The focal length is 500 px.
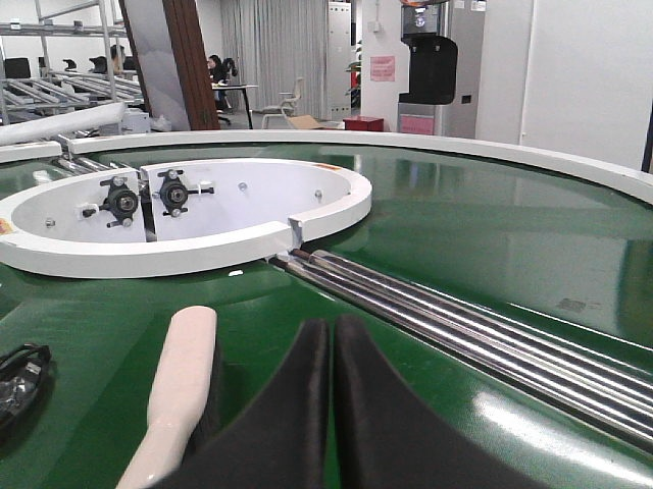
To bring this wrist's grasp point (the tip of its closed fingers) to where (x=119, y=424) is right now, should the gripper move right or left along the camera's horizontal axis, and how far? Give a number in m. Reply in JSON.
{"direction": "left", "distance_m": 0.155}

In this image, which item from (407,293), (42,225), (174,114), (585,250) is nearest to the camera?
(407,293)

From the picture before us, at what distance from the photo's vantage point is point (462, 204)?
0.930 metres

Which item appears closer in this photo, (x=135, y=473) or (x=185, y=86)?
(x=135, y=473)

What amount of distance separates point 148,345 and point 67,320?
0.111 meters

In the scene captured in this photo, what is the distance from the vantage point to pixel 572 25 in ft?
10.032

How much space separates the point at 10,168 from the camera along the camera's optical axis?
1.300 metres

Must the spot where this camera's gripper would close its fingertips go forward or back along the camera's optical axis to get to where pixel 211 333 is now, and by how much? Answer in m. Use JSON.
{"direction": "forward", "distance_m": 0.275}

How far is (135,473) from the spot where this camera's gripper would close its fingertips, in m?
0.174

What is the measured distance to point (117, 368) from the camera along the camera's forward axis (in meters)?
0.447

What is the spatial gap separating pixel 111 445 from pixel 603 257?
0.609m

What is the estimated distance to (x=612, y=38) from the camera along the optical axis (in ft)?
9.586

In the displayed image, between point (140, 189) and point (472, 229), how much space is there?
0.686 meters

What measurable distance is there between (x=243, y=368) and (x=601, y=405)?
0.938ft

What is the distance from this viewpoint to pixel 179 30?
1918 mm

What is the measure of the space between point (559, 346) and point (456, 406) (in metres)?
0.140

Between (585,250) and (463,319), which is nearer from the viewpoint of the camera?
(463,319)

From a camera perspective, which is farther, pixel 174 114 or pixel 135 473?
pixel 174 114

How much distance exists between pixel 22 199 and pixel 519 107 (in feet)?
10.475

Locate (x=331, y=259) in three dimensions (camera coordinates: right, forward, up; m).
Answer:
(0.004, 0.678, -0.041)

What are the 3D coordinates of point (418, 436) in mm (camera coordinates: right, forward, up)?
(12, 70, -28)

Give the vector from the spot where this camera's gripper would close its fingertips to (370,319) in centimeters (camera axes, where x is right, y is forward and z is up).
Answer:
(4.4, 39.9, -6.3)

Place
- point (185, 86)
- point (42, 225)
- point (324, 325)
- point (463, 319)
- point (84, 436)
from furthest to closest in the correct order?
point (185, 86) > point (42, 225) > point (463, 319) > point (84, 436) > point (324, 325)

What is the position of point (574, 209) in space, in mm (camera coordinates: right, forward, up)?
(424, 878, 34)

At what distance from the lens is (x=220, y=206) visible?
1157 millimetres

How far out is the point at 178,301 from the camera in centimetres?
56.5

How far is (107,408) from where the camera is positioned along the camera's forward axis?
1.301 ft
